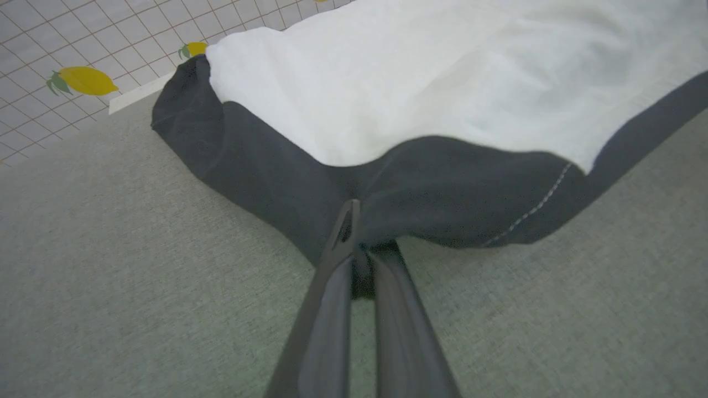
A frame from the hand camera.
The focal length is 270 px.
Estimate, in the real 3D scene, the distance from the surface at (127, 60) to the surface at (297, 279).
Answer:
30.7in
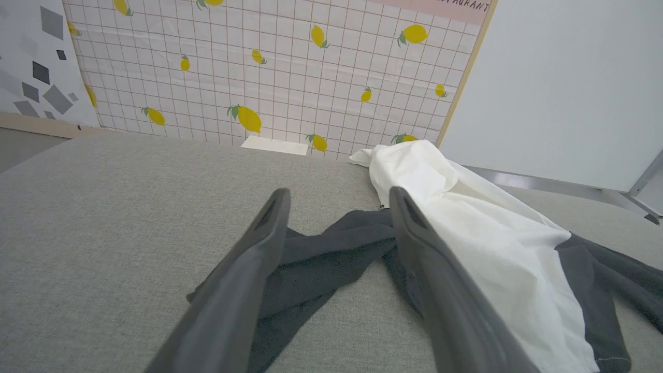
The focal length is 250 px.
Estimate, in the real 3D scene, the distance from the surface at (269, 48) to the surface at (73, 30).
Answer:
24.7in
